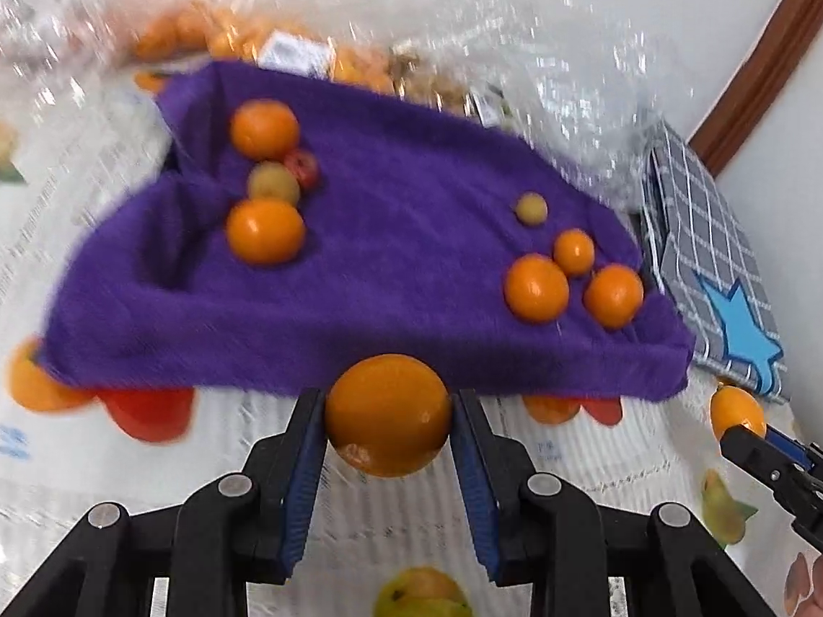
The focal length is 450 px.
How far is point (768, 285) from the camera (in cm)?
48.6
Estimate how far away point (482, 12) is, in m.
0.355
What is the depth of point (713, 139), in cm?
55.6
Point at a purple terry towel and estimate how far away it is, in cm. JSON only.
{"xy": [409, 293], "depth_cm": 23.6}
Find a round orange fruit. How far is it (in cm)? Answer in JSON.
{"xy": [387, 414], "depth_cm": 10.9}
